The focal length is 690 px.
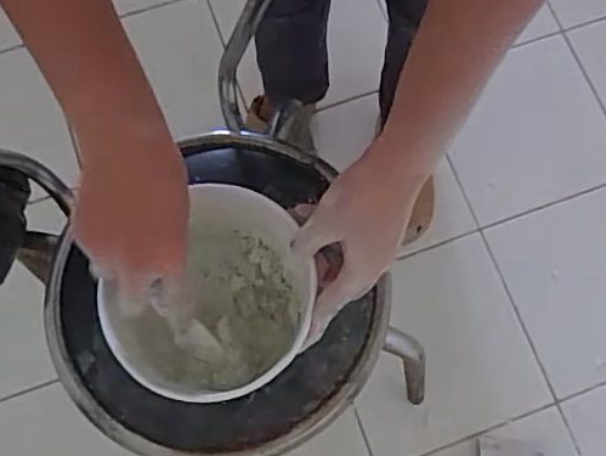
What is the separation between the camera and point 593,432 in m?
1.092

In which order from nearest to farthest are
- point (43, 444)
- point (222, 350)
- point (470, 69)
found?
point (470, 69) < point (222, 350) < point (43, 444)

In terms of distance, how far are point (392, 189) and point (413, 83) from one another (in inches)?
2.79

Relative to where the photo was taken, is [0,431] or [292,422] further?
[0,431]

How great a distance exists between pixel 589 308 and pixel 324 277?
787 mm

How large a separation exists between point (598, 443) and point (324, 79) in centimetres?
74.0

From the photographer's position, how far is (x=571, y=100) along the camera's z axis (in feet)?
4.214

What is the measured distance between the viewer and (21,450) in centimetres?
112.3

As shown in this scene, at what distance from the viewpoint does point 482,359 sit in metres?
1.128

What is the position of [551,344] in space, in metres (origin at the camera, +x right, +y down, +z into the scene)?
(0.418, 0.195, 1.136)

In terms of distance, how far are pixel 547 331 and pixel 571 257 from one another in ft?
0.466

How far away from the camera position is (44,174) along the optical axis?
2.408 feet

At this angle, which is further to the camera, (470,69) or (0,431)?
(0,431)

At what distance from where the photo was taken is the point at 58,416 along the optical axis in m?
1.136

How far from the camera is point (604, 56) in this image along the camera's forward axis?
1.392 m

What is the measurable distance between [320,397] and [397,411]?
0.485 meters

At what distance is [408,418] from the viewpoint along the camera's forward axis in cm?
109.7

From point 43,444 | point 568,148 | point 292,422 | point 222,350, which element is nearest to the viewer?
point 222,350

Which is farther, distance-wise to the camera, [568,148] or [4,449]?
[568,148]

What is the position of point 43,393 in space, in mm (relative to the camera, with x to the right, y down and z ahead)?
(-417, 266, 1142)

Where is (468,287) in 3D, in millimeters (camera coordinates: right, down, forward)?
(284, 102, 1169)

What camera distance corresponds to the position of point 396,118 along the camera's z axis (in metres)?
0.456

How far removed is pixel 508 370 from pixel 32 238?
762mm
